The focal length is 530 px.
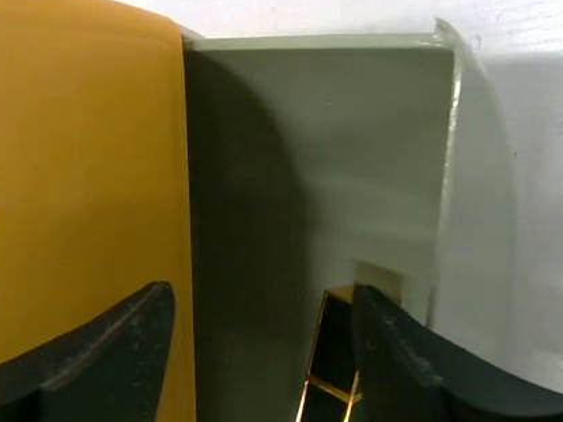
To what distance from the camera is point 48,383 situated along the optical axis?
77 millimetres

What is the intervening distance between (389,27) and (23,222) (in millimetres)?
154

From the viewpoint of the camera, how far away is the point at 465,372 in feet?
0.273

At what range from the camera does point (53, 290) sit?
149 mm

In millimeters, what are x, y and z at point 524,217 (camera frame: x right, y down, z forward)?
(86, 2, 186)

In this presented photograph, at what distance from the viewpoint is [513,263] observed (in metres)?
0.190

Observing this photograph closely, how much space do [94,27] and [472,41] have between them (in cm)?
12.8

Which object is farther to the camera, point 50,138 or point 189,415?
point 189,415

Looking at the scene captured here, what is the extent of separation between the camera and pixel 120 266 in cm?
16.3

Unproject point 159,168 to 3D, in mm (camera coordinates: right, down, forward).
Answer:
(-38, -13, 169)

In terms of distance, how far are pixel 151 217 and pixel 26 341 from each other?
5.1 centimetres

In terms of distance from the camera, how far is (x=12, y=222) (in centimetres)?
13.9

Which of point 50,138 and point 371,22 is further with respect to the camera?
point 371,22

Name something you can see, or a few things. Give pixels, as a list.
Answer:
- black-and-gold lipstick [329,404]
- pale green drawer [316,143]

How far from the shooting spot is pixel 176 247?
179 mm

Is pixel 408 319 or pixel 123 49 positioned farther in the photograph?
pixel 123 49

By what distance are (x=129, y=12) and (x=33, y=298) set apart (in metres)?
0.087

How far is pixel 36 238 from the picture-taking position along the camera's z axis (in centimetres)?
14.4
